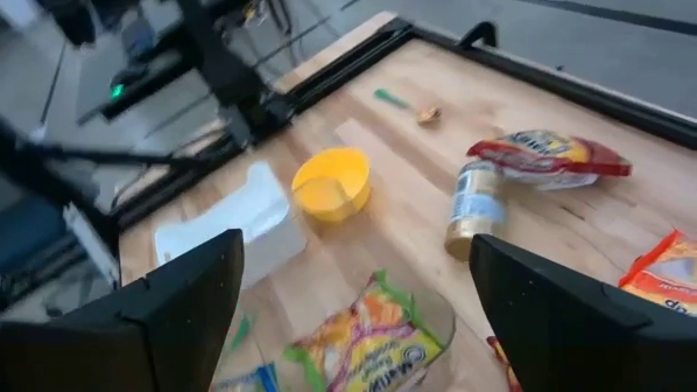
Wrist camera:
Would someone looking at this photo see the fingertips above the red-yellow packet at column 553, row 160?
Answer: no
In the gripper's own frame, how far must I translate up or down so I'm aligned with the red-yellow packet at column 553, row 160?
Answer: 6.2 cm down
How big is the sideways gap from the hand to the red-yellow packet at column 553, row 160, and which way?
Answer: 23.1 cm right
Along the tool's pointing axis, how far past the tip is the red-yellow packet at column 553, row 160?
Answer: around 28.6 cm
